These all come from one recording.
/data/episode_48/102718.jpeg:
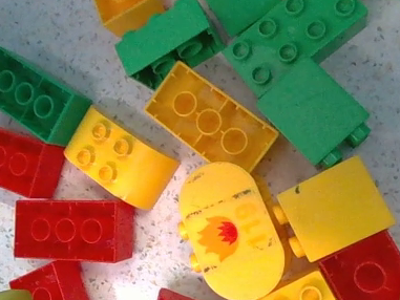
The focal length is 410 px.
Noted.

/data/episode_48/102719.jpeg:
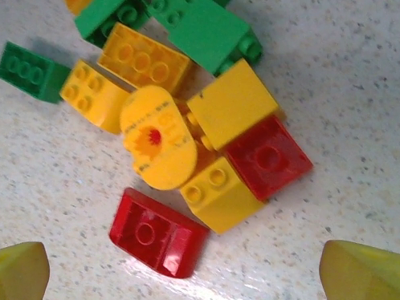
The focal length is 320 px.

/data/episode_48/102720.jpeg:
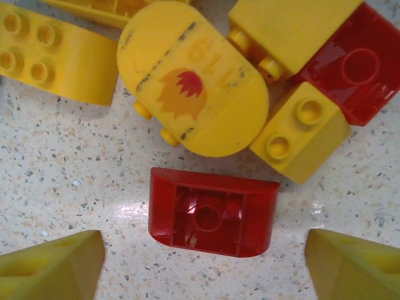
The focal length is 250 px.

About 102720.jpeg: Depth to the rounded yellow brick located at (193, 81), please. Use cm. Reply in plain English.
The rounded yellow brick located at (193, 81) has a depth from the camera of 9 cm.
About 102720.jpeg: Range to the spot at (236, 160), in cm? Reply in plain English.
The distance from the camera to the spot at (236, 160) is 12 cm.
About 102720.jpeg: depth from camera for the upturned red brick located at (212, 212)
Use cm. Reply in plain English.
From where the picture was taken, the upturned red brick located at (212, 212) is about 11 cm away.
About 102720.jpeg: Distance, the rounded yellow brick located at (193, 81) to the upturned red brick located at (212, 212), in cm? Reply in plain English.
The Euclidean distance from the rounded yellow brick located at (193, 81) to the upturned red brick located at (212, 212) measures 6 cm.
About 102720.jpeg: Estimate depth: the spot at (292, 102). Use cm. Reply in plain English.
Relative to the camera, the spot at (292, 102) sits at a depth of 9 cm.
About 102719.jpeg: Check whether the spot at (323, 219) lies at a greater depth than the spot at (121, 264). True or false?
False.
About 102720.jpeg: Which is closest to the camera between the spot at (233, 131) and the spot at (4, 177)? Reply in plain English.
Comparing the spot at (233, 131) with the spot at (4, 177), the nearer to the camera is the spot at (233, 131).
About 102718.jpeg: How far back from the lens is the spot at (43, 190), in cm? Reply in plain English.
The range from the camera to the spot at (43, 190) is 24 cm.
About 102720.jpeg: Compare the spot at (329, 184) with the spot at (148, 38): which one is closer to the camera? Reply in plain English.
Of the spot at (329, 184) and the spot at (148, 38), the lower depth value goes to the spot at (148, 38).
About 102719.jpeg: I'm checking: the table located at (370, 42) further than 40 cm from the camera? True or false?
False.
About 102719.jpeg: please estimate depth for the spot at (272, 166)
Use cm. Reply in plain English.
The estimated depth of the spot at (272, 166) from the camera is 16 cm.
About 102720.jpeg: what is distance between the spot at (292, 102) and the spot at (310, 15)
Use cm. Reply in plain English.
In the real scene, the spot at (292, 102) and the spot at (310, 15) are separated by 3 cm, point to point.
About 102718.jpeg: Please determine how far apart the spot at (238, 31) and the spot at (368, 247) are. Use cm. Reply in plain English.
The spot at (368, 247) lies at a distance from the spot at (238, 31) of about 12 cm.
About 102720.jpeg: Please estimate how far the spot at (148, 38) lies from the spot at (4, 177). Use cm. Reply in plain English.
Measured in 3D, the distance from the spot at (148, 38) to the spot at (4, 177) is 13 cm.
